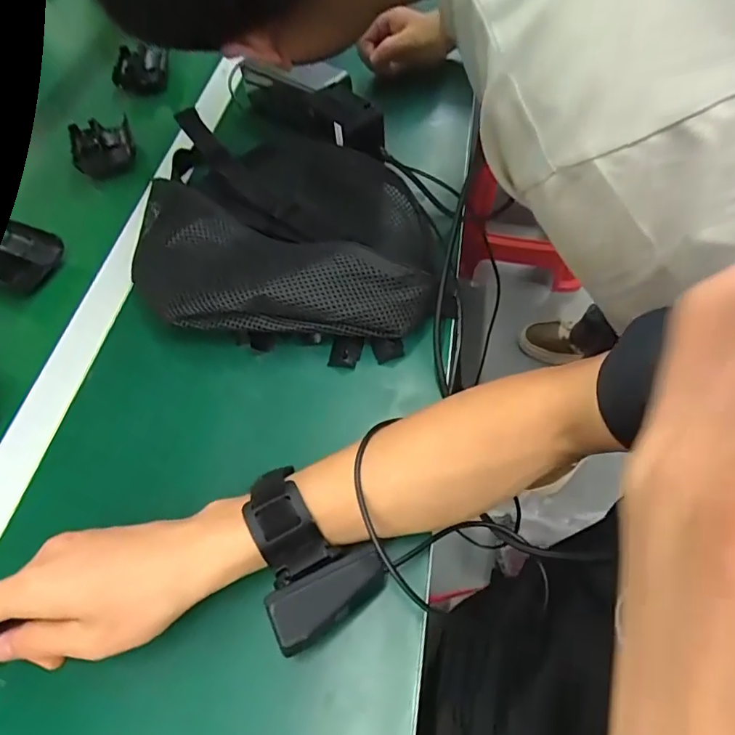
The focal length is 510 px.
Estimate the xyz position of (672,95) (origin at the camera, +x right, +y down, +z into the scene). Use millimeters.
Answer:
(147, -131, 247)

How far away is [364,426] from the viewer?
0.400m

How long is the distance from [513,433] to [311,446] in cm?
16.8

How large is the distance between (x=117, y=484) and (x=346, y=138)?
35.2 cm

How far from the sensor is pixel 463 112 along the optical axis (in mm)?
599

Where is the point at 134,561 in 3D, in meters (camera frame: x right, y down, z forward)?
(-0.128, 0.107, 0.283)

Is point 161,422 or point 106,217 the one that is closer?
point 161,422

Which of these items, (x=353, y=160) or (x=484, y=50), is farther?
(x=353, y=160)

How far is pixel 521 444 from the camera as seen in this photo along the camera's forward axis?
302 millimetres

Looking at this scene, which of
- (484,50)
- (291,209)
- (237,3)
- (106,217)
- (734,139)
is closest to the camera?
(734,139)

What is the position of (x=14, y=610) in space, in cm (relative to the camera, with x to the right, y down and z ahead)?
(-18.9, 13.0, 27.5)

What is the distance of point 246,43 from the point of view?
0.389m

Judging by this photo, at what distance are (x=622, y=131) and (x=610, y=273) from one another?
10.0 centimetres

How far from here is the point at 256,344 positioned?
41.7cm

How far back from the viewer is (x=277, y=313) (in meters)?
0.405

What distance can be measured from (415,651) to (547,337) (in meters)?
1.016

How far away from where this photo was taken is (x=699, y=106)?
249 millimetres

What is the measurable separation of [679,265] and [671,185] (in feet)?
0.197

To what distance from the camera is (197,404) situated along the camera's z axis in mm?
409

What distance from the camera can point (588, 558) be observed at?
0.301 metres

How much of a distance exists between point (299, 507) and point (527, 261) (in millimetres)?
1159

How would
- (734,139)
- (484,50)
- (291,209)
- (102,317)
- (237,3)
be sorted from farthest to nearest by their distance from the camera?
1. (291,209)
2. (102,317)
3. (237,3)
4. (484,50)
5. (734,139)

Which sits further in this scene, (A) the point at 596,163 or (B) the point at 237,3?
(B) the point at 237,3
